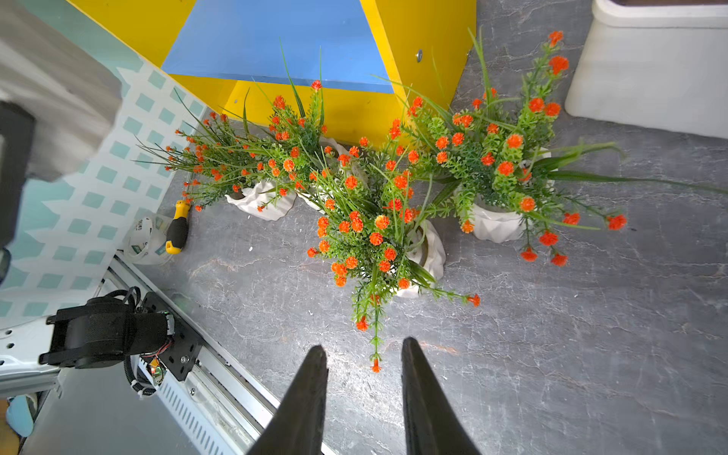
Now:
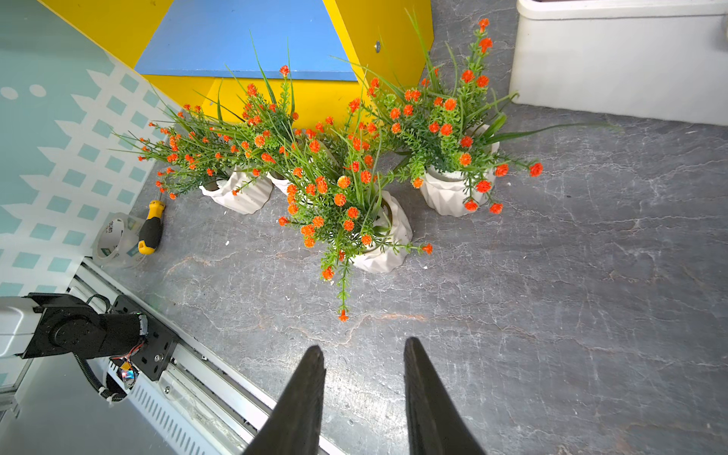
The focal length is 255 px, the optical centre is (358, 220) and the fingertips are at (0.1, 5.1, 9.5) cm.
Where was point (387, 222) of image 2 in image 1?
[422, 253]
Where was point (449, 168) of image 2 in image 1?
[501, 205]
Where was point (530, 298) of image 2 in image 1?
[581, 343]
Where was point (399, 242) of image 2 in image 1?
[433, 274]
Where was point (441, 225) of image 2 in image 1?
[479, 250]
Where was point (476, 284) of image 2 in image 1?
[517, 321]
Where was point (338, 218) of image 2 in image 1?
[372, 256]
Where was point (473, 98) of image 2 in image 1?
[536, 126]
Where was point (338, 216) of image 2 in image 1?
[373, 254]
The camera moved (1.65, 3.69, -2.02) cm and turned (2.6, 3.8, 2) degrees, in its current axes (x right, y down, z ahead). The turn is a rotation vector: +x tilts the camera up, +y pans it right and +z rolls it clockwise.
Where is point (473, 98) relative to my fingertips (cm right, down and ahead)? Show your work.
Same point in image 1: (536, 126)
Lens distortion: small, but non-square pixels can throw off triangulation
Depth ≈ 21.2 cm
Right of the camera ≈ 9.6 cm
Down from the camera ≈ -9.4 cm
Offset = (right, down, depth) − fingertips = (9.6, -9.4, 21.2) − (0.1, 5.1, 9.5) = (9.5, -14.5, 11.7) cm
Would closing now pinch that exact spot? no
